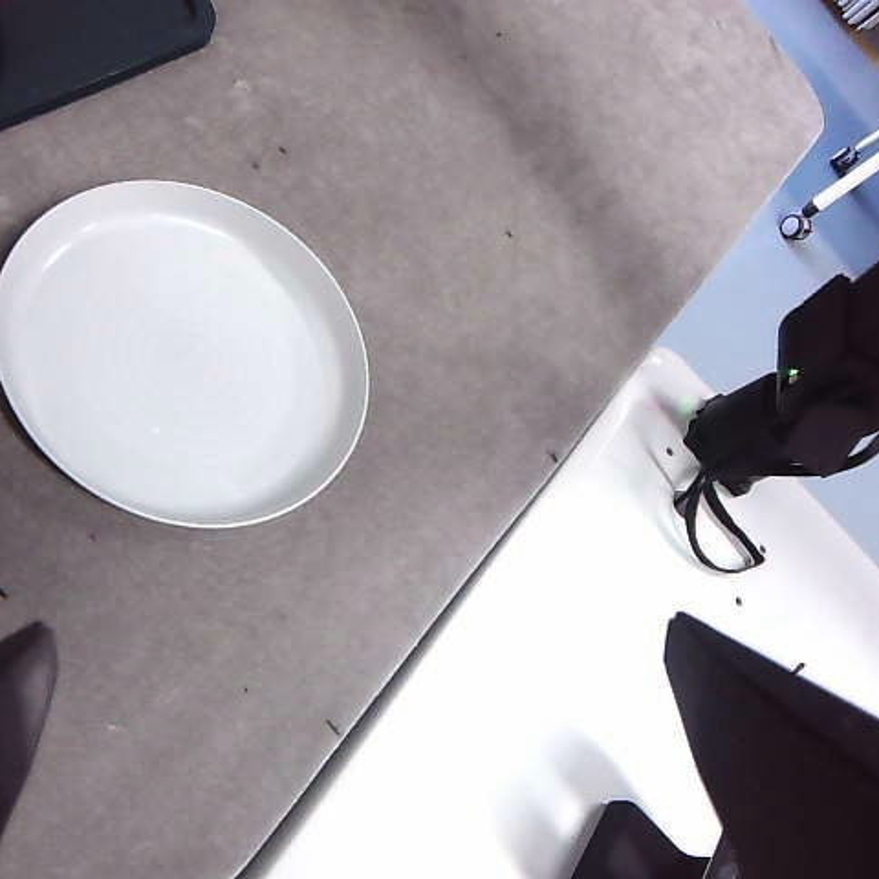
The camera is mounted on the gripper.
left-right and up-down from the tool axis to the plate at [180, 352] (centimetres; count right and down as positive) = (-9.4, 3.4)
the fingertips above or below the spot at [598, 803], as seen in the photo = above
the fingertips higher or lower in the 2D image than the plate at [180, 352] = lower
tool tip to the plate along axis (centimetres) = 30.4
